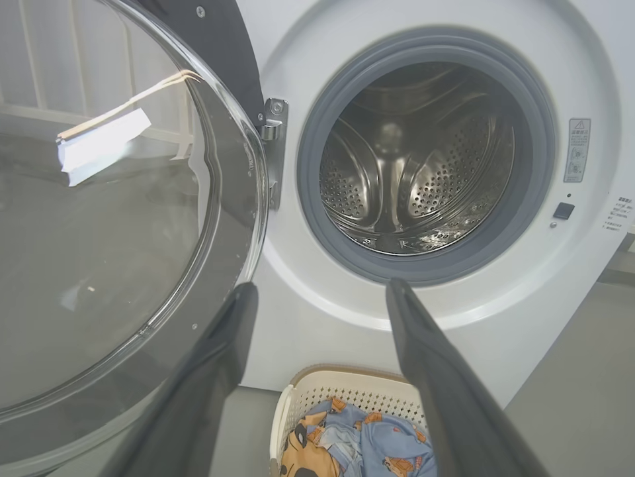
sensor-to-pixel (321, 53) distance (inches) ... 14
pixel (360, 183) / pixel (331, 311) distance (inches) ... 12
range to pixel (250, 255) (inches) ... 12
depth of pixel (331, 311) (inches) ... 20
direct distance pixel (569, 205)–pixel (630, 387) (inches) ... 28
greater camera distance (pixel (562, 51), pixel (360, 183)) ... pixel (360, 183)
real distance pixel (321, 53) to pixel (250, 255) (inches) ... 9
